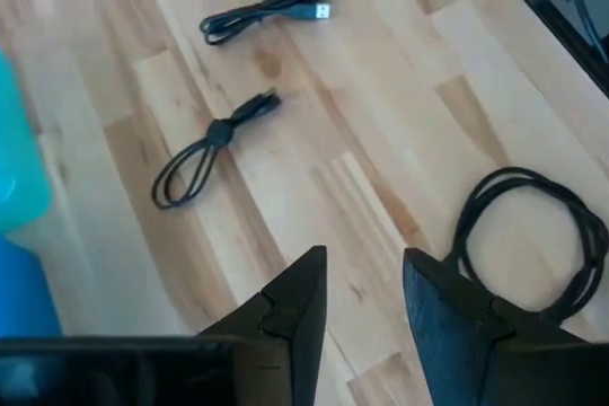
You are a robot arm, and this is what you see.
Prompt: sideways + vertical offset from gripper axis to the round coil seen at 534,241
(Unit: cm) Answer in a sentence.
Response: You'd move 14.3 cm to the right and 6.8 cm down.

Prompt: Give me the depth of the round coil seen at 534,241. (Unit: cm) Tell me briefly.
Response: Around 28.6 cm.

